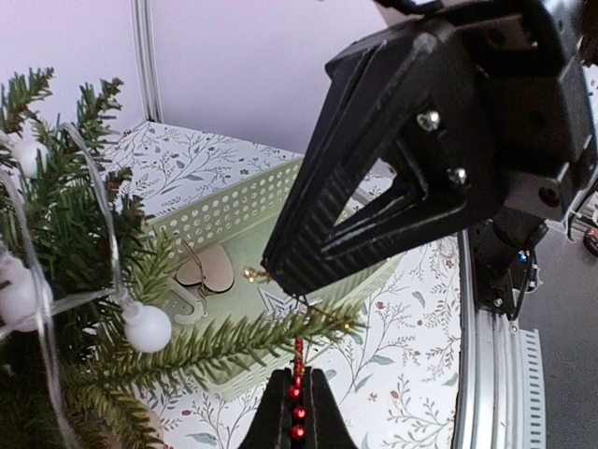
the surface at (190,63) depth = 0.617 m
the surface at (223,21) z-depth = 0.536 m
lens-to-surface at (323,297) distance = 0.385 m
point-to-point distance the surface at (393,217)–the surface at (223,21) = 0.609 m
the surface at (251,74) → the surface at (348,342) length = 0.524 m
